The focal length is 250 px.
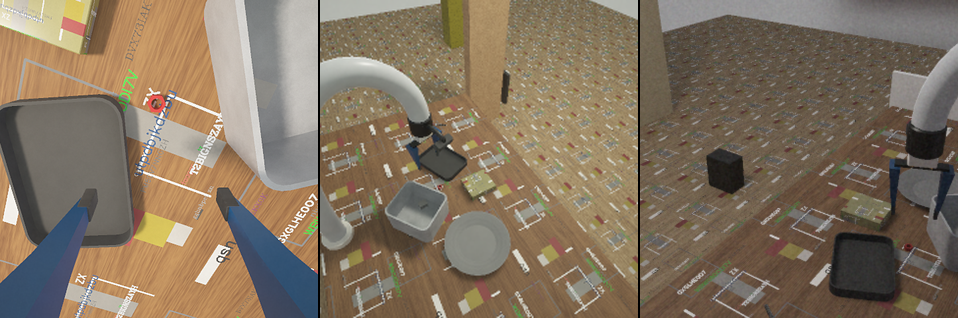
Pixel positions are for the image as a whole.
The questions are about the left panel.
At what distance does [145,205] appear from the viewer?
0.293m

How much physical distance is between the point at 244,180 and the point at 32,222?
10.08 inches

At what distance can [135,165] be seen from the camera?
0.893ft

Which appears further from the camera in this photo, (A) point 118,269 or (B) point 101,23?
(A) point 118,269

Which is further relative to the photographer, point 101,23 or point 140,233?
point 140,233

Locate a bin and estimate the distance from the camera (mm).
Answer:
[304,92], 245 mm

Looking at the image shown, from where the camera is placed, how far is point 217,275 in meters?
0.338

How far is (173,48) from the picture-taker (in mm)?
228

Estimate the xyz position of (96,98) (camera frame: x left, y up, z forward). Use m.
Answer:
(0.057, 0.056, 0.222)

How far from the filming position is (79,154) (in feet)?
0.859

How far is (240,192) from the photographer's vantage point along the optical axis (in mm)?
289

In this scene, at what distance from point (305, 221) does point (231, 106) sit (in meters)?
0.193

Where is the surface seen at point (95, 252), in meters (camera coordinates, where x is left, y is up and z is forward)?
(0.084, -0.122, 0.318)

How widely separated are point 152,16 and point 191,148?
0.131m

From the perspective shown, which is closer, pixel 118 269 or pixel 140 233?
pixel 140 233

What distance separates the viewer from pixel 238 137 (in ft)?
0.701

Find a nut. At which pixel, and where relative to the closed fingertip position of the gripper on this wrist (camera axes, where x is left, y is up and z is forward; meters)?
[160, 107], offset (-0.003, 0.073, 0.086)

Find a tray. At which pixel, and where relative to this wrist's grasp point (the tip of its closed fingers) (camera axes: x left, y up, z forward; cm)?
(67, 164), offset (9.9, 1.7, 11.1)

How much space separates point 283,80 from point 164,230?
8.19 inches

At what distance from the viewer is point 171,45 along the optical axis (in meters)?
0.228
